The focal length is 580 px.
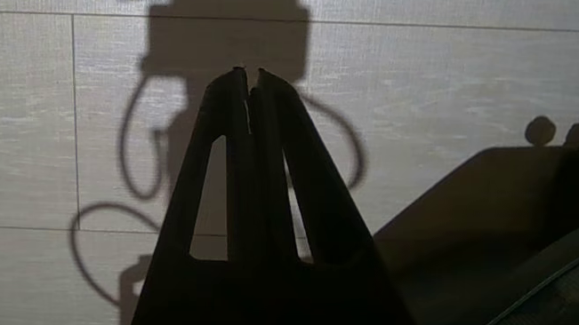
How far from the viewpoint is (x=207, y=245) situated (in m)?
0.524

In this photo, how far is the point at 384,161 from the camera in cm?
52.7

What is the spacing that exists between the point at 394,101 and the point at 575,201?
0.161 meters

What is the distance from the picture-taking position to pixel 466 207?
55.1 centimetres

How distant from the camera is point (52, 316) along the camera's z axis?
21.29 inches

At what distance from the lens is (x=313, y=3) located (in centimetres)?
46.8

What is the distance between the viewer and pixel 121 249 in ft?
1.712

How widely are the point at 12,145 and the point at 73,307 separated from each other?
170mm

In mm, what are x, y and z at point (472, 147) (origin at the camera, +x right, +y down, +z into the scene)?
(156, -14, 533)

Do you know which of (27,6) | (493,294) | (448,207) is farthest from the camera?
(448,207)

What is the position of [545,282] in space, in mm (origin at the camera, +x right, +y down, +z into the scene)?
(142, 67, 359)

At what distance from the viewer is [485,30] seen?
497mm

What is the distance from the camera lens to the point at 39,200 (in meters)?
0.495

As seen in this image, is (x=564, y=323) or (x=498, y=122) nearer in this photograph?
(x=564, y=323)

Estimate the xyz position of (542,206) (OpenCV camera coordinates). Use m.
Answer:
(0.222, 0.038, 0.560)

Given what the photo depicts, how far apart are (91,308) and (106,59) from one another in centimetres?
24.3

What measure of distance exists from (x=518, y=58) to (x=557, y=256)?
203 millimetres

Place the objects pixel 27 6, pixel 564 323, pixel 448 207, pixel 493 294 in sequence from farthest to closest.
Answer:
1. pixel 448 207
2. pixel 27 6
3. pixel 493 294
4. pixel 564 323

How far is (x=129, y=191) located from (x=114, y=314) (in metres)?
0.131

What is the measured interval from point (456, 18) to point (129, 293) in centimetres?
37.9

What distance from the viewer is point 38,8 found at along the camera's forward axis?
1.433 feet

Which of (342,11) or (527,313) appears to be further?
(342,11)

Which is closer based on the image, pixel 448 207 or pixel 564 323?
pixel 564 323
